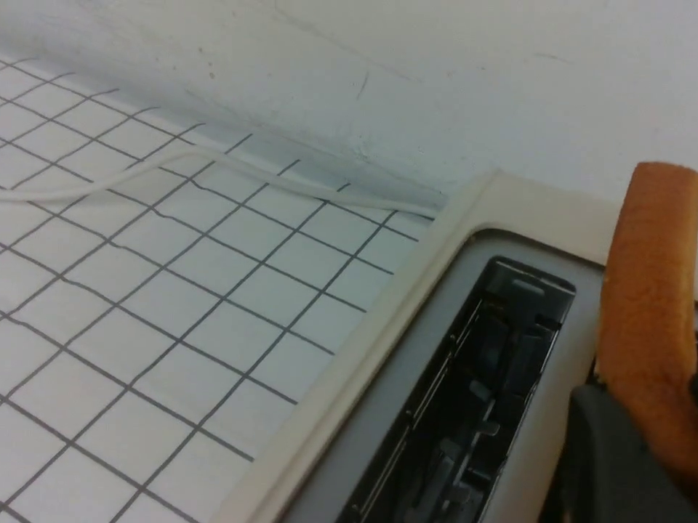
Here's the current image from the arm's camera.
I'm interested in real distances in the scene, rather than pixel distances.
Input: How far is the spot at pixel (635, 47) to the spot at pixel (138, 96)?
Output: It comes to 44.5 cm.
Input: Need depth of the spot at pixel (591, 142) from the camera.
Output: It's about 40.2 cm away.
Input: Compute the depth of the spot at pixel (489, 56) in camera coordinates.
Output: That's 40.5 cm.
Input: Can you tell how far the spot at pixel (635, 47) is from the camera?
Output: Close to 35.6 cm.
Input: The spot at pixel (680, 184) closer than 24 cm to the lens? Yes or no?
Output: Yes
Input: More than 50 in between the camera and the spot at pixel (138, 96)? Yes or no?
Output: No
